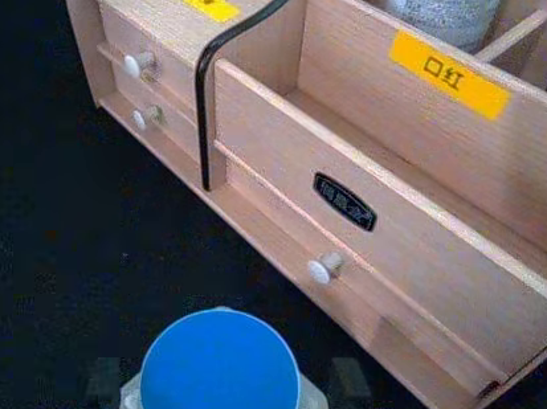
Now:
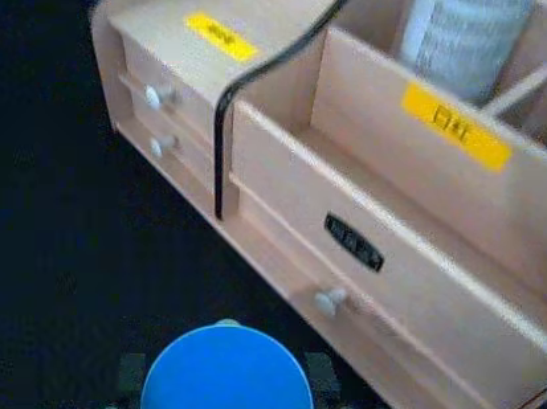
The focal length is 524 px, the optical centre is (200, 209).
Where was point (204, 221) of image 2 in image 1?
[192, 194]
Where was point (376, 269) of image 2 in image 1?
[369, 228]
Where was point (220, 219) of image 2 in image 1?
[208, 189]
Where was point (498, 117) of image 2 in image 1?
[493, 63]
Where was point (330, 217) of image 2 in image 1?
[319, 177]
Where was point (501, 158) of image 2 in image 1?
[497, 105]
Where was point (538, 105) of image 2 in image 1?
[534, 48]
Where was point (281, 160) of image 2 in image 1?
[266, 121]
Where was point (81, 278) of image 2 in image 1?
[66, 257]
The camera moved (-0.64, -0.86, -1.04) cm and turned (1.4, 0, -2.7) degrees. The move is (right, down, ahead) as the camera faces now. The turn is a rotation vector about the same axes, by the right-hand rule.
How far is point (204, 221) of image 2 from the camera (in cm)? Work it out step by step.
Same point in image 1: (192, 194)
Lens distortion: small
With the camera's turn undone = (192, 194) rotated by (-1.4, 0, 2.7) degrees = (192, 206)
Parallax in y = 206 - 221 = -15 px
Pixels from centre = 206 - 209 = -3 px
Depth = (focal length × move down - pixels from centre × move ahead) / parallax = (524 × (-0.86) - (-3) × (-1.04)) / (-15) = (-450.64 - 3.12) / (-15) = -453.76 / (-15) = 30.3 cm
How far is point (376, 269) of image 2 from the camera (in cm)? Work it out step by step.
Same point in image 1: (369, 228)
Lens distortion: small
With the camera's turn undone = (369, 228) rotated by (-1.4, 0, 2.7) degrees = (368, 249)
Parallax in y = 249 - 269 = -20 px
Pixels from centre = 249 - 209 = 40 px
Depth = (focal length × move down - pixels from centre × move ahead) / parallax = (524 × (-0.86) - 40 × (-1.04)) / (-20) = (-450.64 - (-41.6)) / (-20) = -409.04 / (-20) = 20.5 cm
